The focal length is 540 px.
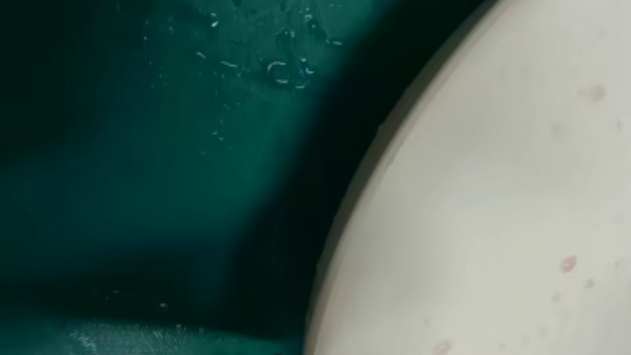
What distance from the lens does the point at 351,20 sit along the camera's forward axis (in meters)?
0.089

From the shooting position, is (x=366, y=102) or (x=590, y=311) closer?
(x=366, y=102)

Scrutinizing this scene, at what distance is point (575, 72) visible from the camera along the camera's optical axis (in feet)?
0.341

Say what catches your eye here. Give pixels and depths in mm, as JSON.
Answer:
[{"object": "wet tray", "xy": [17, 141], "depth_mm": 79}, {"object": "plate", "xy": [596, 191], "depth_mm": 116}]

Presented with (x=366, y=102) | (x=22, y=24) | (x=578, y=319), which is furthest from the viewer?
(x=578, y=319)

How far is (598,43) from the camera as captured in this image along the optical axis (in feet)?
0.340

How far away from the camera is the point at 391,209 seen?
0.102 m

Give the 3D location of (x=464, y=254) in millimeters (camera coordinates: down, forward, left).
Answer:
(16, 110, -30)

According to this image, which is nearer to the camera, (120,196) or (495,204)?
(120,196)

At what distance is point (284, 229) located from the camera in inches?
3.86

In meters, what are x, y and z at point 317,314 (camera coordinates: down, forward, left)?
(0.027, 0.104, 0.000)

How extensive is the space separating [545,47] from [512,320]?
0.059 metres

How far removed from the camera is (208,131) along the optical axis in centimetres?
8.8

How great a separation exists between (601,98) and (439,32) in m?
0.038

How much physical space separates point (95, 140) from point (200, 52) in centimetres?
2.1

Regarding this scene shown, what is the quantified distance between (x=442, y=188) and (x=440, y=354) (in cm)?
3.8

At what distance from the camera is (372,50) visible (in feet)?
0.304

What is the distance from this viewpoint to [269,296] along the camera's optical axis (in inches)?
4.00
